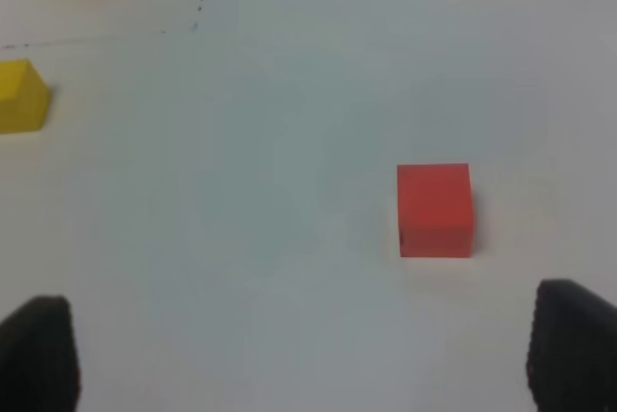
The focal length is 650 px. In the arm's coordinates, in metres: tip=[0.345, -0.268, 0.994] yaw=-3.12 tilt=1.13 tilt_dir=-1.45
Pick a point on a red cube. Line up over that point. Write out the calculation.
Red cube: at (435, 209)
Spot straight below the gripper: below the image
Gap right in the image ≈ 0.055 m
Gap up in the image ≈ 0.153 m
Image right, in the arm's axes = (cos(yaw), sin(yaw)) = (cos(-3.12), sin(-3.12)) = (-1.000, -0.022)
Image up, in the arm's axes = (-sin(yaw), cos(yaw)) = (0.022, -1.000)
Move = gap right · image right + gap up · image up = 0.055 · (-1.000, -0.022) + 0.153 · (0.022, -1.000) = (-0.052, -0.154) m
New position = tip + move = (0.345, -0.268) + (-0.052, -0.154) = (0.293, -0.422) m
Length of the move = √((-0.052)² + (-0.154)²) = 0.163 m
Lined up before moving (within 0.02 m)? 0.163 ≥ 0.02, so no
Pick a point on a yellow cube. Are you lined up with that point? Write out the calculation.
Yellow cube: at (8, 96)
Spot straight below the gripper: below the image
Gap right in the image ≈ -0.216 m
Gap up in the image ≈ 0.282 m
Image right, in the arm's axes = (cos(yaw), sin(yaw)) = (cos(-3.12), sin(-3.12)) = (-1.000, -0.022)
Image up, in the arm's axes = (-sin(yaw), cos(yaw)) = (0.022, -1.000)
Move = gap right · image right + gap up · image up = -0.216 · (-1.000, -0.022) + 0.282 · (0.022, -1.000) = (0.222, -0.277) m
New position = tip + move = (0.345, -0.268) + (0.222, -0.277) = (0.567, -0.545) m
Length of the move = √(0.222² + (-0.277)²) = 0.355 m
Lined up (within 0.02 m)? 0.355 ≥ 0.02, so no
